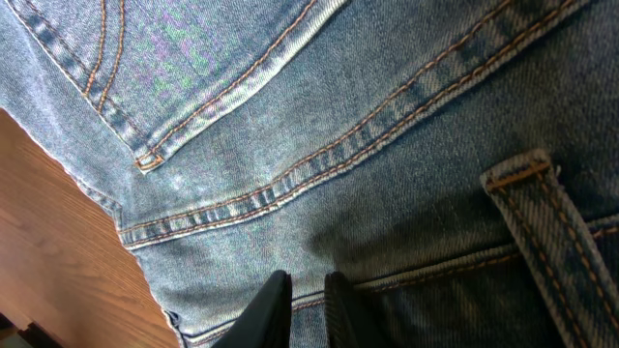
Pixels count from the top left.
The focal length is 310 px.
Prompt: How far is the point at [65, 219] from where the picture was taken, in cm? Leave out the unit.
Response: 29.7

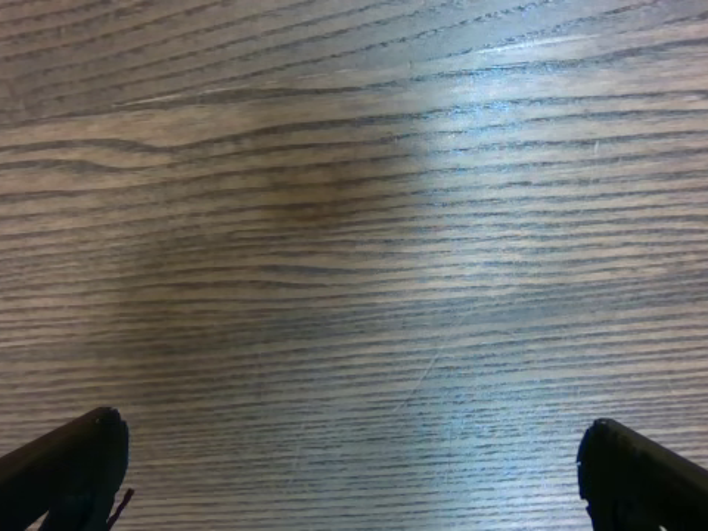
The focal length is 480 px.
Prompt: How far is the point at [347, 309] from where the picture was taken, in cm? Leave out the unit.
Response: 15.5

